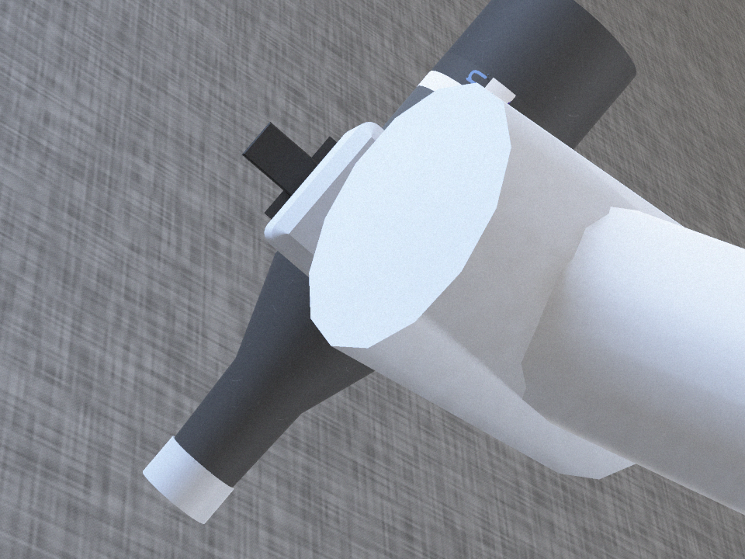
the point at (412, 53) observed depth = 1.5 metres
the point at (5, 5) observed depth = 1.1 metres
the point at (691, 98) observed depth = 2.0 metres
the point at (604, 479) observed depth = 1.3 metres
the point at (434, 303) observed depth = 0.3 metres
the point at (413, 222) observed depth = 0.4 metres
measured depth of the point at (512, 454) = 1.2 metres
the point at (413, 222)–the point at (691, 98) distance = 1.7 metres
